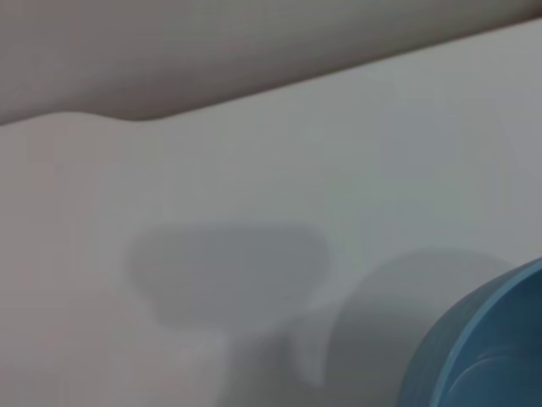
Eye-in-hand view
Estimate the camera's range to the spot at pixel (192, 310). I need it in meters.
0.270 meters
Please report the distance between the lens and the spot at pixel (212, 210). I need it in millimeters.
302 millimeters
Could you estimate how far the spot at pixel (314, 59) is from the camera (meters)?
0.386 meters
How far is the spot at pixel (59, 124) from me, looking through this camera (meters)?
0.326 meters
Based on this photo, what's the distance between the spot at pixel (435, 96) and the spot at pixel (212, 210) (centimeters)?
17.5 centimeters
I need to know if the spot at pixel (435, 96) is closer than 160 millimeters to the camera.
no
